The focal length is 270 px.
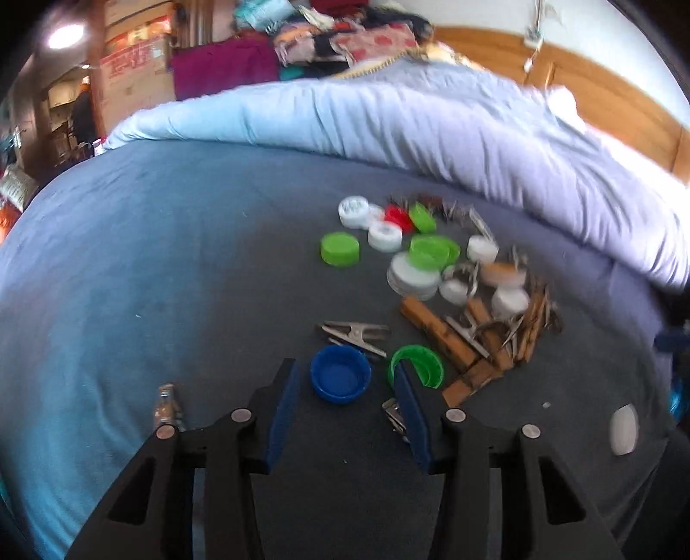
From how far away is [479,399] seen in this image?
128 mm

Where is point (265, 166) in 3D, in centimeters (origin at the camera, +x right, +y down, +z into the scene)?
(-10.9, -17.6, 32.0)

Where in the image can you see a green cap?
(416, 364)

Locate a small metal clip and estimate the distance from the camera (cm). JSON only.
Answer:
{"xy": [166, 407], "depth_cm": 10.9}

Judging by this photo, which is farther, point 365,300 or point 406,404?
point 365,300

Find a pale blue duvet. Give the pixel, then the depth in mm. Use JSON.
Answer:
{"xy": [431, 129], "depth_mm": 274}

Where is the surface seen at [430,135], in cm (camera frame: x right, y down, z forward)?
(10.8, -20.2, 27.8)

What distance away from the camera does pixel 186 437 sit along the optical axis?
0.207 feet

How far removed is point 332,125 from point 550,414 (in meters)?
0.405

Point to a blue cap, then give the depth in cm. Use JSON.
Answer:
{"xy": [341, 373], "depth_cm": 13.2}

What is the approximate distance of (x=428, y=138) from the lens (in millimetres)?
280

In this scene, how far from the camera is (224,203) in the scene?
25.0cm

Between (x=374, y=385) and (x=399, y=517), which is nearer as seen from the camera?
(x=399, y=517)

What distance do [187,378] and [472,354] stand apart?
0.542ft

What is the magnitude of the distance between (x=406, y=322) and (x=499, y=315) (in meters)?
0.073

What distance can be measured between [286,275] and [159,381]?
0.113m

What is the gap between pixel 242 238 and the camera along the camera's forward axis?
0.209 metres

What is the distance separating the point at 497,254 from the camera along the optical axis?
0.220 meters

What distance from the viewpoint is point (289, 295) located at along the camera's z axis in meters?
0.172

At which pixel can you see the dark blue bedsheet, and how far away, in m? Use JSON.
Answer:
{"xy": [173, 259], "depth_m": 0.188}

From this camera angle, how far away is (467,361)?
136mm

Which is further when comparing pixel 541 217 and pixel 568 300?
pixel 541 217
